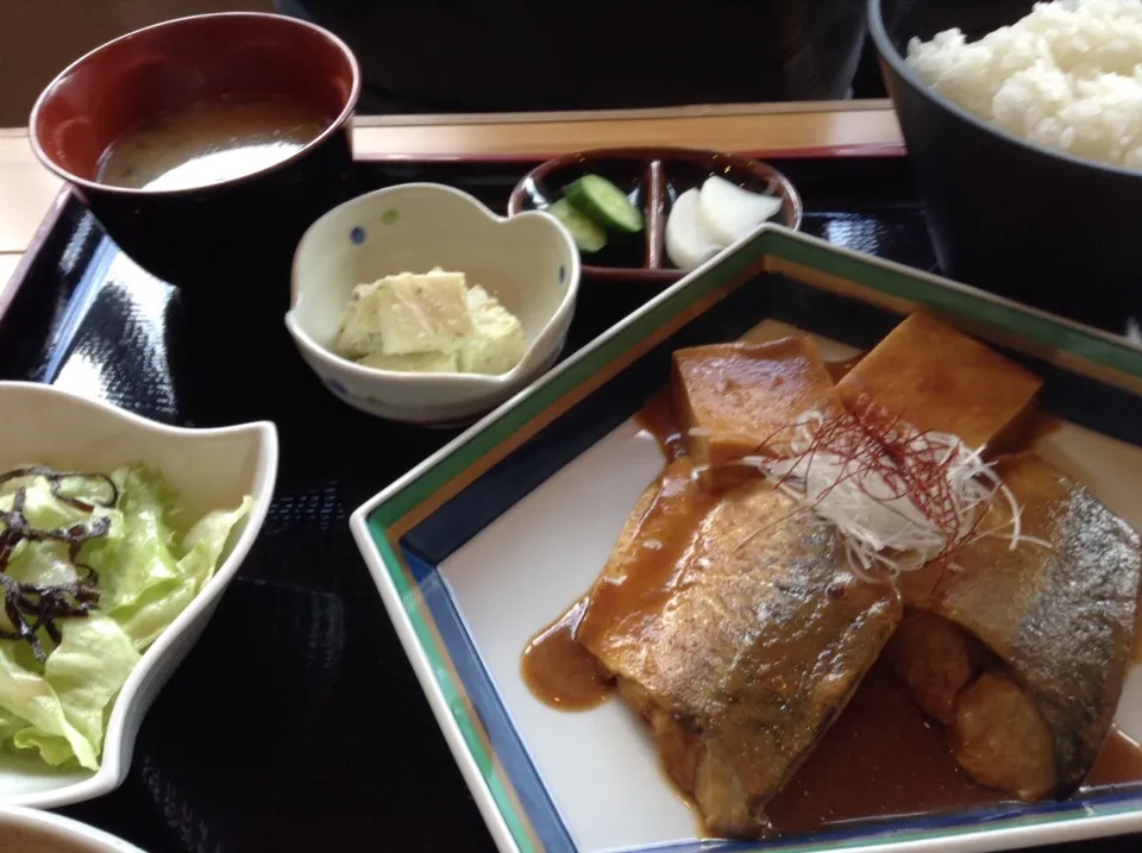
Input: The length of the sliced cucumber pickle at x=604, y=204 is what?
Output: The estimated length of the sliced cucumber pickle at x=604, y=204 is 3 centimetres.
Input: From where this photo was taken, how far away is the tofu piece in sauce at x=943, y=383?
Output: As far as I can tell, the tofu piece in sauce at x=943, y=383 is 38 centimetres from the camera.
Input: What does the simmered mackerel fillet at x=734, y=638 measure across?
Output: The estimated width of the simmered mackerel fillet at x=734, y=638 is 8 centimetres.
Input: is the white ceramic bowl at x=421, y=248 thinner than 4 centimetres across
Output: Nope
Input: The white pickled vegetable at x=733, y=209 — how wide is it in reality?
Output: To grasp the white pickled vegetable at x=733, y=209, the gripper must open about 3 centimetres.
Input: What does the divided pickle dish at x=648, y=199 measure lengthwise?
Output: From one end to the other, the divided pickle dish at x=648, y=199 is roughly 10 centimetres.
